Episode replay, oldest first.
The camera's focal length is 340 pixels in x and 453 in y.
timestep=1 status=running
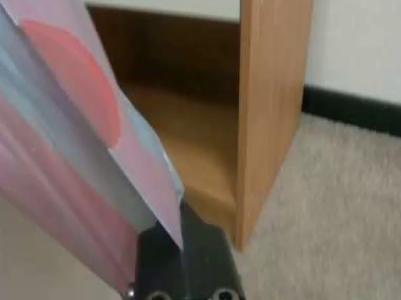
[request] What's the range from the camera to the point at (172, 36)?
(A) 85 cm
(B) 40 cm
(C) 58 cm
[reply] (A) 85 cm
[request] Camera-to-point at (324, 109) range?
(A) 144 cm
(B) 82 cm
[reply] (B) 82 cm
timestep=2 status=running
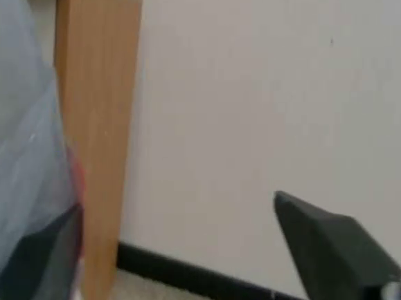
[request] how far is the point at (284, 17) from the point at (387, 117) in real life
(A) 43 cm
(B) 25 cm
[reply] (B) 25 cm
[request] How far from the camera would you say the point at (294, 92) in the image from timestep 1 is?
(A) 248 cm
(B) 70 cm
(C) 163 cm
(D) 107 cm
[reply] (B) 70 cm
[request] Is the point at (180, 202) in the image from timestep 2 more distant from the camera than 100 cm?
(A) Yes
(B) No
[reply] (B) No
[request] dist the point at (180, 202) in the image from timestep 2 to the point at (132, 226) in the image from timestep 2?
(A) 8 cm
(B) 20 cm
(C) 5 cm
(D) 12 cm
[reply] (D) 12 cm
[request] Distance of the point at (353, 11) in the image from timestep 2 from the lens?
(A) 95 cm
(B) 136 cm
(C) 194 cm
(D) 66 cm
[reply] (D) 66 cm
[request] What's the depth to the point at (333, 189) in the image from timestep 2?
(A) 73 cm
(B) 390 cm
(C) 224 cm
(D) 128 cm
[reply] (A) 73 cm
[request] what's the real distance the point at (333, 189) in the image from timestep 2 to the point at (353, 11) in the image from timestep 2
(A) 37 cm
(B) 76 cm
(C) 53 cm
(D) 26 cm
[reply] (D) 26 cm
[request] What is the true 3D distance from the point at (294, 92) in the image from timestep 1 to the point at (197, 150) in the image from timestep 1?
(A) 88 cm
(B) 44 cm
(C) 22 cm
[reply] (C) 22 cm
